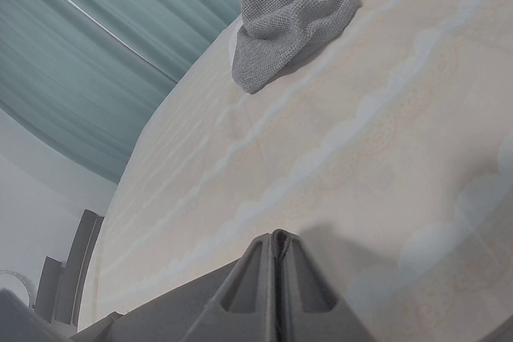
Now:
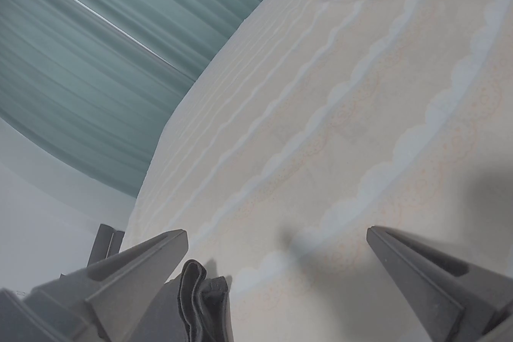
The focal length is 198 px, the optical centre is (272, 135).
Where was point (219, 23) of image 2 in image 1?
[202, 26]
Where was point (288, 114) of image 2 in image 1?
[159, 248]
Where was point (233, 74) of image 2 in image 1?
[173, 130]
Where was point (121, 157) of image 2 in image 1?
[106, 147]
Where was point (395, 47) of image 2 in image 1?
[203, 264]
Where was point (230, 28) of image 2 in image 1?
[214, 31]
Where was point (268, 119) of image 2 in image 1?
[154, 237]
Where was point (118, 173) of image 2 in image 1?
[103, 162]
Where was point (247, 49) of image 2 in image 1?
[192, 98]
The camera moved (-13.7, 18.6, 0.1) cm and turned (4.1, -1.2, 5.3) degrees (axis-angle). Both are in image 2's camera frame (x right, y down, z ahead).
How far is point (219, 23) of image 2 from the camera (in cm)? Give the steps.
In image 1: (202, 26)
Lens distortion: too large to triangulate
Depth by eye ≈ 128.7 cm
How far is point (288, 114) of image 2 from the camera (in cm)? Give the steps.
In image 1: (159, 248)
Lens distortion: too large to triangulate
Depth by eye ≈ 19.4 cm
